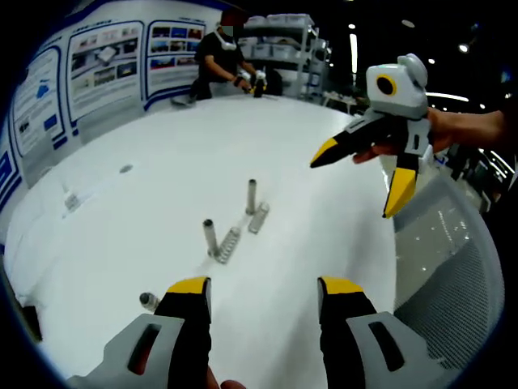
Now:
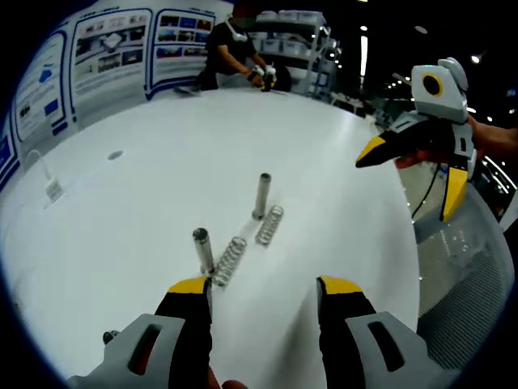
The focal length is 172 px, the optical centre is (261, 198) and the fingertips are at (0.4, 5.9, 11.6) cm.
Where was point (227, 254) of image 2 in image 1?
[226, 240]
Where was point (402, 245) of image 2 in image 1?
[379, 235]
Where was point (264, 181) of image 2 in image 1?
[252, 185]
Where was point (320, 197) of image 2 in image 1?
[302, 194]
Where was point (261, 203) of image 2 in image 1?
[251, 202]
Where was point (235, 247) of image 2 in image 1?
[233, 235]
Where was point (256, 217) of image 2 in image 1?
[248, 212]
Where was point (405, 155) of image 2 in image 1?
[361, 151]
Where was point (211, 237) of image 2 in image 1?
[215, 226]
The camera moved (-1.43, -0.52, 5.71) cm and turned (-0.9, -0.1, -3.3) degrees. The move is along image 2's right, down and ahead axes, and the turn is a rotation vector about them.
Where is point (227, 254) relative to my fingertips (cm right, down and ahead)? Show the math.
In image 1: (226, 240)
Lens distortion: small
Without the rotation = (226, 240) rotated by (0.9, 0.1, 3.3) degrees = (224, 235)
Shift in y = 235 - 254 = -19 px
Pixels from centre = 235 - 198 = 37 px
Depth = (focal length * move down - pixels from centre * move ahead) / shift = (172 * (-0.52) - 37 * 5.71) / (-19) = (-89.44 - 211.27) / (-19) = -300.71 / (-19) = 15.8 cm
Right of the camera ~ -3.4 cm
Down from the camera ~ 5.4 cm
Offset = (right, down, depth) - fingertips = (-3.4, 5.4, 15.8) - (0.4, 5.9, 11.6) = (-3.8, -0.5, 4.2) cm
Between the fingers? no
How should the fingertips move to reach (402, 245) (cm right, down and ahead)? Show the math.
In image 1: (379, 235)
Lens distortion: too large to triangulate
Estimated depth ~ 19.4 cm
Right of the camera ~ 22.0 cm
Down from the camera ~ 7.4 cm
Offset = (right, down, depth) - fingertips = (22.0, 7.4, 19.4) - (0.4, 5.9, 11.6) = (21.6, 1.5, 7.8) cm
Between the fingers? no
